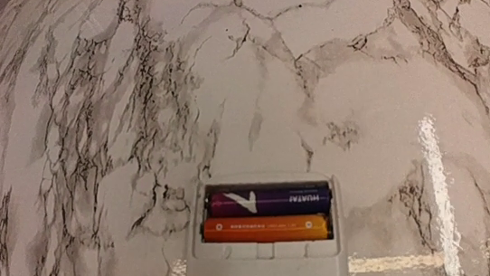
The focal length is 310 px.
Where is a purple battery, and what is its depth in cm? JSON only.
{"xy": [291, 201], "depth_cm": 10.6}
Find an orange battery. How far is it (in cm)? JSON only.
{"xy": [287, 228], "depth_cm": 10.1}
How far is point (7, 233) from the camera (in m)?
0.166
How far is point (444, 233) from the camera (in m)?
0.112
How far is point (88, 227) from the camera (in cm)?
15.1
